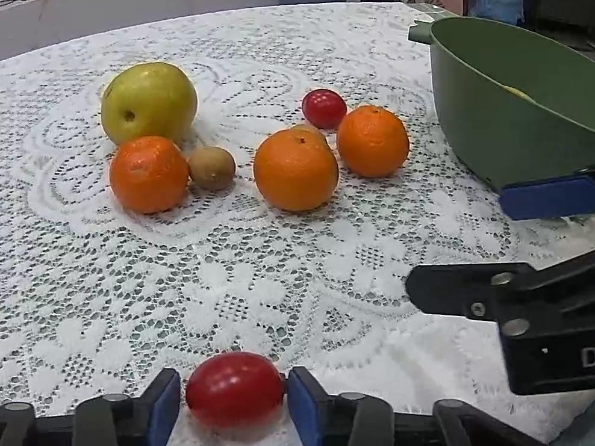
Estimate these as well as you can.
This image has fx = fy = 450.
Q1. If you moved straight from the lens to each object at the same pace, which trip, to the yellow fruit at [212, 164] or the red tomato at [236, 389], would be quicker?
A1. the red tomato

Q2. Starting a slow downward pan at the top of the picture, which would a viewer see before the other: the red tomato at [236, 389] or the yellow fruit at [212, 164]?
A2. the yellow fruit

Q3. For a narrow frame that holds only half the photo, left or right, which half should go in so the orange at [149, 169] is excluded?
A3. right

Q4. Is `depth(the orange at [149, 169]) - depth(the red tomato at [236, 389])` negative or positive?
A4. positive

